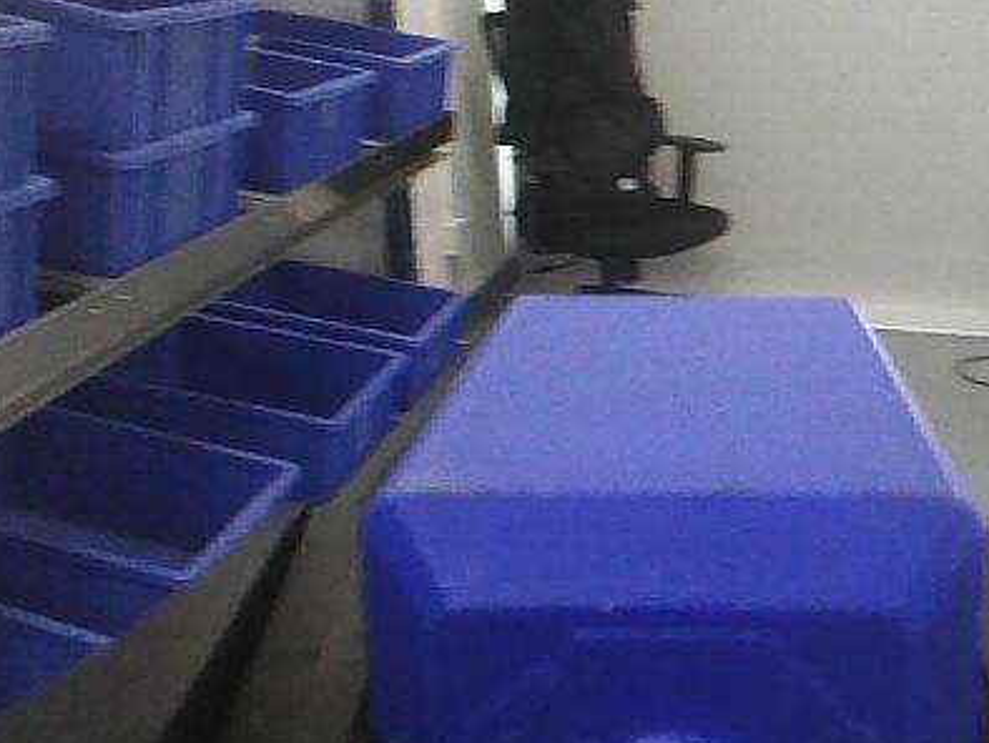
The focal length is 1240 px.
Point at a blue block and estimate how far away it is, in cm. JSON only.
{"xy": [671, 445], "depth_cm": 9.3}
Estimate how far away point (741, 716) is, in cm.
7.9
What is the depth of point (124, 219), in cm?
126.9
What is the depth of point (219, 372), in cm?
218.9
